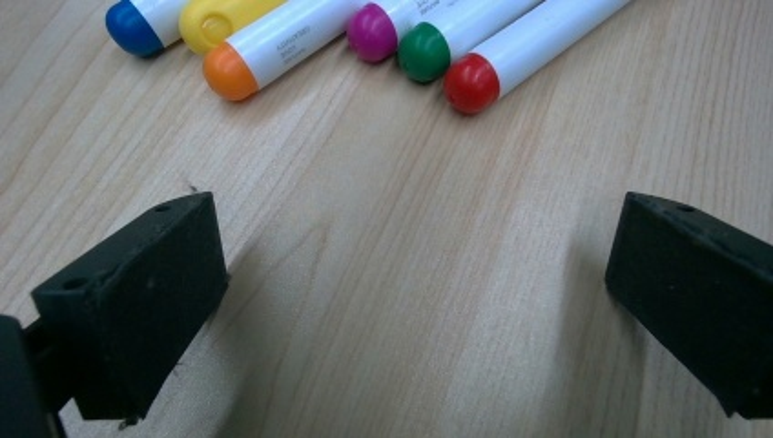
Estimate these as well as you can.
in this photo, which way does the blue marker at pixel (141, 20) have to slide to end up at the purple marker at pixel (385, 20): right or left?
right
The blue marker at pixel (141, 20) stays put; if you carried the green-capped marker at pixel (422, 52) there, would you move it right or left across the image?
left
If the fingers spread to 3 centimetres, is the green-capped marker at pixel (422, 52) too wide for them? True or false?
false
